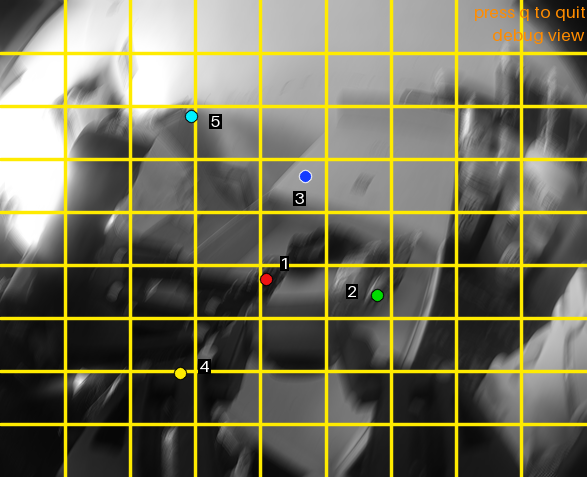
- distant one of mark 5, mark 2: mark 5
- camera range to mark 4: 62 millimetres
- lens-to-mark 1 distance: 177 millimetres
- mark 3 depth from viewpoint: 293 millimetres
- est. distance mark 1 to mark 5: 856 millimetres
